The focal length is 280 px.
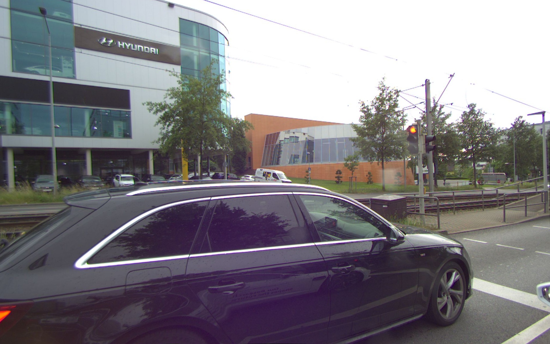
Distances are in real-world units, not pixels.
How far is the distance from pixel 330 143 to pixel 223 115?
161ft

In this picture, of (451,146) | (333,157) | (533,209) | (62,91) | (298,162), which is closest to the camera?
(533,209)

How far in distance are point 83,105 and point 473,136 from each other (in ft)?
179

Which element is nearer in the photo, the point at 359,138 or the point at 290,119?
the point at 359,138

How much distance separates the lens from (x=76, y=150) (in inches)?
1417

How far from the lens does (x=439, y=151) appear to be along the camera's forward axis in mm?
41893

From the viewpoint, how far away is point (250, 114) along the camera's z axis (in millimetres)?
63084

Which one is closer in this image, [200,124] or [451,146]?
[200,124]

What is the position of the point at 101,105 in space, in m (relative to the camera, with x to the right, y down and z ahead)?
(-18.41, -6.93, 29.57)

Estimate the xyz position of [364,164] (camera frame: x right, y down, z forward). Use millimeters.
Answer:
(16438, -1662, 53038)

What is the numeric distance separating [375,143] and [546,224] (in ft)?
89.0

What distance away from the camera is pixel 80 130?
94.0 feet

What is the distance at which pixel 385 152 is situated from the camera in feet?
118

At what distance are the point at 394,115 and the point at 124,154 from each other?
4216cm

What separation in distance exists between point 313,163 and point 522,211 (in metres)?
43.6

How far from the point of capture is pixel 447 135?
134ft

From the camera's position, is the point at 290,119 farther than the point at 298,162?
Yes

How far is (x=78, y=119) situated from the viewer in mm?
28541

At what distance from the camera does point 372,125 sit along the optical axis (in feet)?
117

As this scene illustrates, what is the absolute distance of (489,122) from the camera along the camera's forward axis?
155 ft

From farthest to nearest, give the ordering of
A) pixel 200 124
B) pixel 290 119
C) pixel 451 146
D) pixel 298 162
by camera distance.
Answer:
pixel 290 119
pixel 298 162
pixel 451 146
pixel 200 124

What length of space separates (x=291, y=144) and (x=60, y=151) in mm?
42587

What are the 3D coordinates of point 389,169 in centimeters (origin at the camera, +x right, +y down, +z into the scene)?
(2155, -88, 5403)
